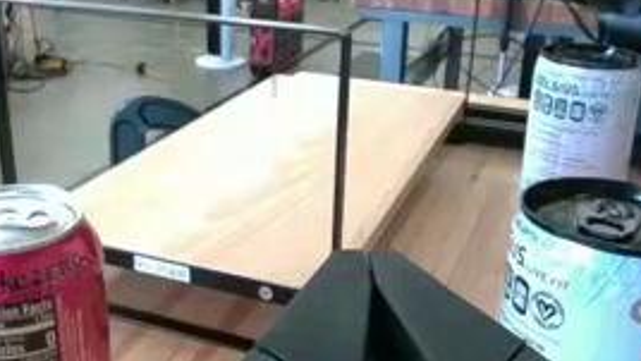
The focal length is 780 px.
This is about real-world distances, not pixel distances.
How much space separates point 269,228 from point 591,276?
10.81 inches

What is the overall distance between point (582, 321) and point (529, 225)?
1.17 inches

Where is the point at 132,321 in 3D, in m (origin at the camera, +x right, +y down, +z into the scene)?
(-0.109, 0.082, 0.450)

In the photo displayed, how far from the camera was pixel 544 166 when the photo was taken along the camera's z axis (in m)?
0.439

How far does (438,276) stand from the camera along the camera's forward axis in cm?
51.4

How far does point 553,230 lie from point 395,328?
0.474ft

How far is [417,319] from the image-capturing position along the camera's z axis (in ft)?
0.273

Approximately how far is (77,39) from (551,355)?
431.7 cm

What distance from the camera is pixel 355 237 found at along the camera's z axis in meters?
0.461

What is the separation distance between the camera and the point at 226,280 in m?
0.413

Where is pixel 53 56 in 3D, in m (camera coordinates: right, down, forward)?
(-1.312, -0.612, 3.747)

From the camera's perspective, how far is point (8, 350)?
26.7 centimetres

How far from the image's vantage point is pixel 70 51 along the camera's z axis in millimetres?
4095

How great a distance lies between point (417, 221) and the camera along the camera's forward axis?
0.594m

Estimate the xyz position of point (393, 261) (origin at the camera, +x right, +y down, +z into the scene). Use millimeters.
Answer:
(9, 10, 101)

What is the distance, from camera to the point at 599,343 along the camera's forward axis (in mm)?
214
